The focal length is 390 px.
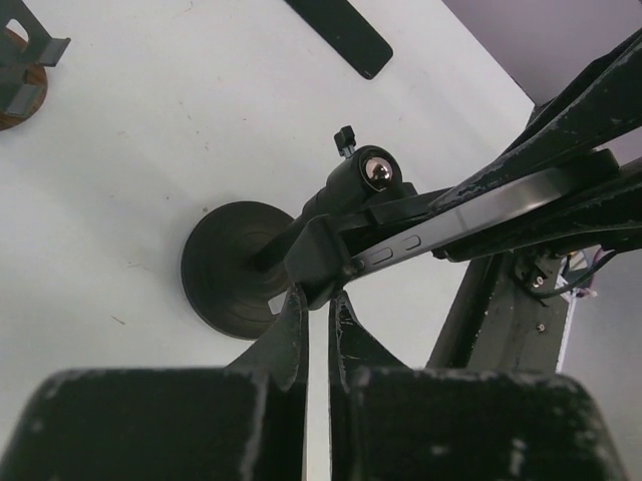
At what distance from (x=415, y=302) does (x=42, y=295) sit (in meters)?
0.310

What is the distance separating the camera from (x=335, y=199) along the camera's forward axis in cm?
17.9

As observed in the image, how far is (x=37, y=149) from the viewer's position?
0.274 metres

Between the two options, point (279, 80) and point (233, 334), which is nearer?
point (233, 334)

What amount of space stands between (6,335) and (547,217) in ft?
0.956

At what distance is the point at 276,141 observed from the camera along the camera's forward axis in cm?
37.2

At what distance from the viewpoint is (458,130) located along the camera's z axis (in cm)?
51.5

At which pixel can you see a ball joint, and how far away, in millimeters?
(376, 172), 169 millimeters

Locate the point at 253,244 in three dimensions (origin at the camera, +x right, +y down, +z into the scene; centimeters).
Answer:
(-5.8, 0.0, 31.7)

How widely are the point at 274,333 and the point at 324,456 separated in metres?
0.040

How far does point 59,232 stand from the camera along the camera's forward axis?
26.5cm

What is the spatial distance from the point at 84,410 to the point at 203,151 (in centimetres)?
32.5

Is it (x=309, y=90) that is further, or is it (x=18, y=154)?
(x=309, y=90)

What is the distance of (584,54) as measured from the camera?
618 millimetres

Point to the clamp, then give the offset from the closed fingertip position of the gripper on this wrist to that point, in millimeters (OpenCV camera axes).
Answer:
(319, 263), offset (0, -11, -14)

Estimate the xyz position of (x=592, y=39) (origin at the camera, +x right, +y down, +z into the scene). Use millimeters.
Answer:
(413, -315, 599)

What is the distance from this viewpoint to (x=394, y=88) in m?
0.479

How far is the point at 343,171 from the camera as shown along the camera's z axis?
6.83 inches

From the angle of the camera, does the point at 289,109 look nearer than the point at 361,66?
Yes

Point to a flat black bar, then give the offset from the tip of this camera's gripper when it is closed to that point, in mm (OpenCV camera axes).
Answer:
(341, 35), offset (22, -260, 305)
